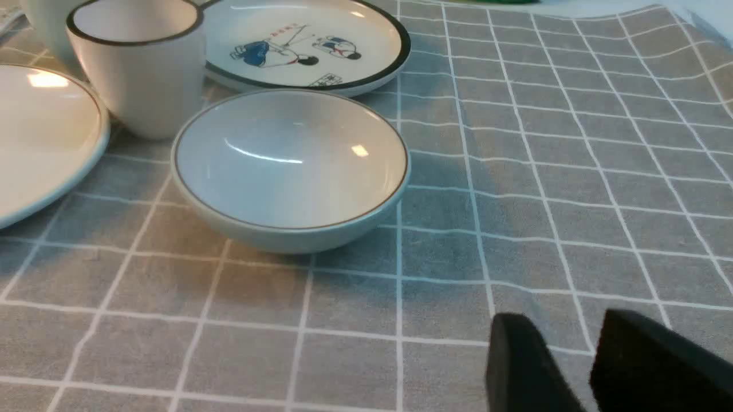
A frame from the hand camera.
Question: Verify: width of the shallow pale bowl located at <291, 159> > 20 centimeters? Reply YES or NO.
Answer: NO

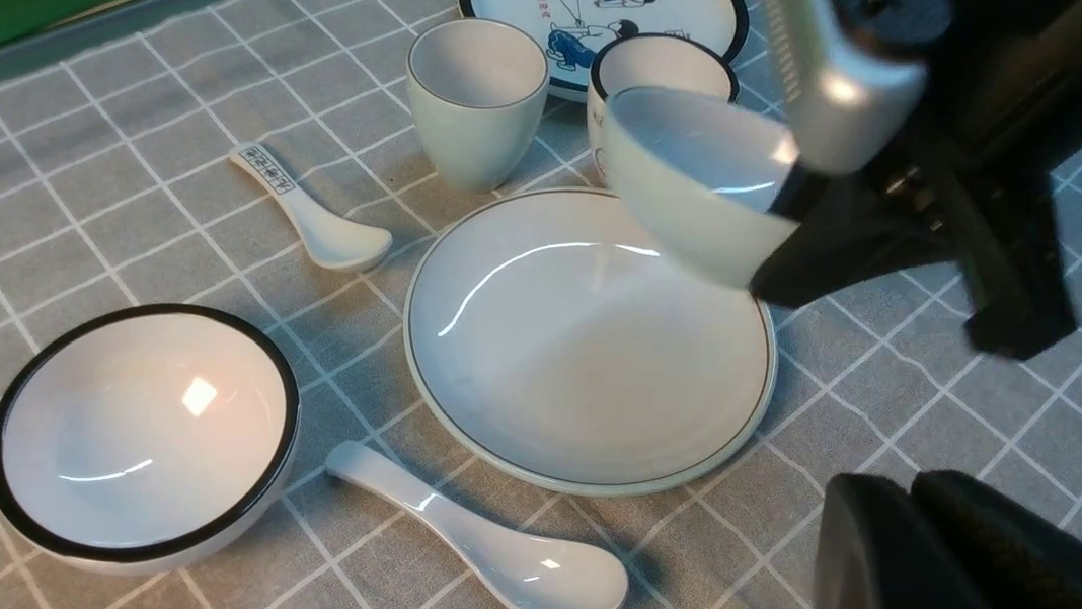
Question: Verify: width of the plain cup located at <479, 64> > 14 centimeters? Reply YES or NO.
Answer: NO

